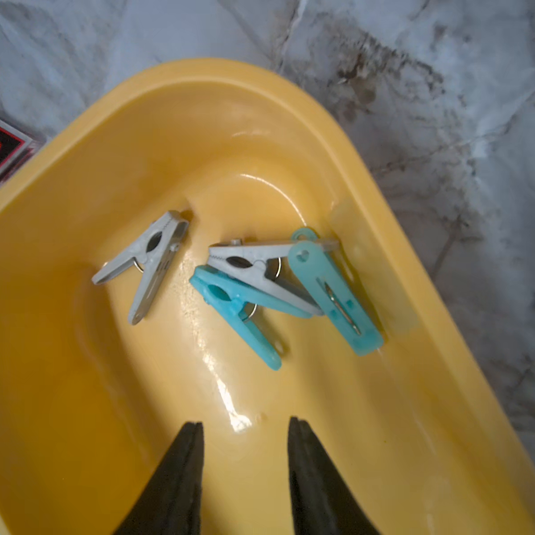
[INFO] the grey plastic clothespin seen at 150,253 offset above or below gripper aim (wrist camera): 3.0 cm up
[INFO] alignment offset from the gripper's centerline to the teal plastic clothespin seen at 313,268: 2.5 cm right, 3.6 cm up
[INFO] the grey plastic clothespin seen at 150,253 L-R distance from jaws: 4.6 cm left
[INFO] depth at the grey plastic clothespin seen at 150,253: 14.1 cm
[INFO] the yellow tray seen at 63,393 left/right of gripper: left
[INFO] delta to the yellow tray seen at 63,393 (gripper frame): 8.9 cm left, 2.8 cm down, 4.1 cm forward
